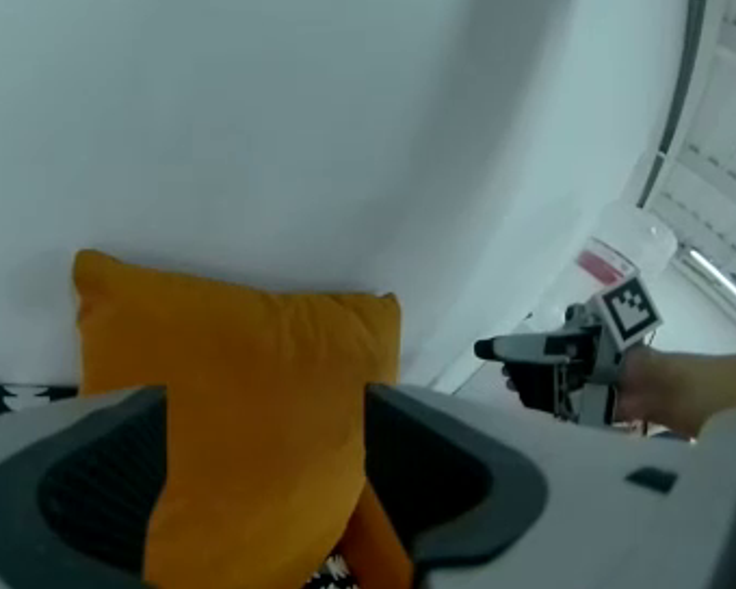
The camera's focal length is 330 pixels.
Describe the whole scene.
An orange cushion rests against a pale wall, seen between the dark jaws of a gripper. On the right, a hand holds a second grey and black device with a patterned tag. Behind it are a clear plastic container with a red label and a window area.
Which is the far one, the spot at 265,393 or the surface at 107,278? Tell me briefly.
The spot at 265,393.
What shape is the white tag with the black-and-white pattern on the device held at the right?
The tag is square.
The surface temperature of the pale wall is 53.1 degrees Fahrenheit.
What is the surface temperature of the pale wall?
The surface temperature of the pale wall is 53.1 degrees Fahrenheit.
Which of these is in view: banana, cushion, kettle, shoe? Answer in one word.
Cushion
